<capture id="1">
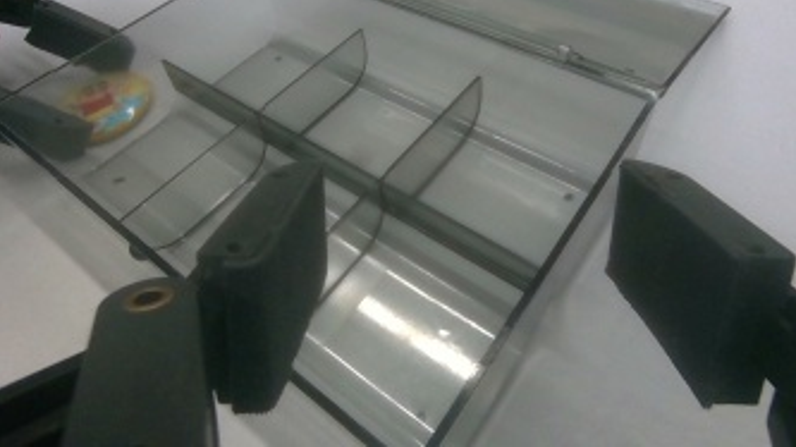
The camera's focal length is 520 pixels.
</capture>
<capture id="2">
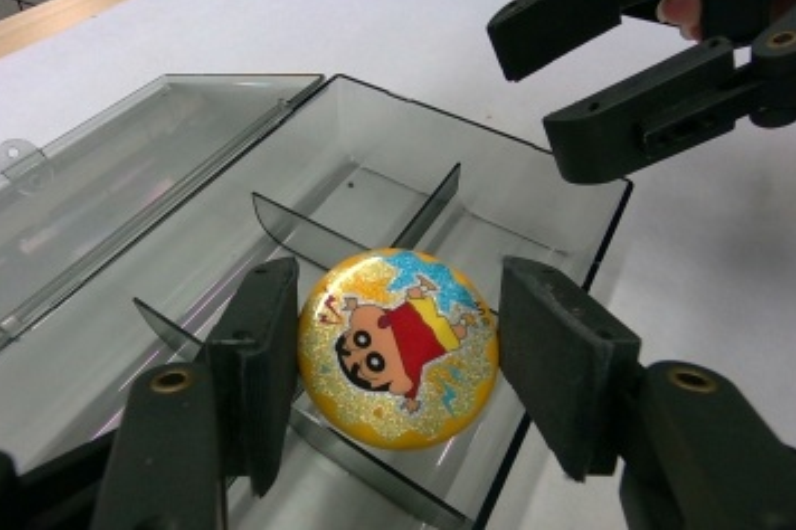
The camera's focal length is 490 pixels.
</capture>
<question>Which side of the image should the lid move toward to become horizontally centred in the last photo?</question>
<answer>right</answer>
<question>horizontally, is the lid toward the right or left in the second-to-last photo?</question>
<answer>right</answer>
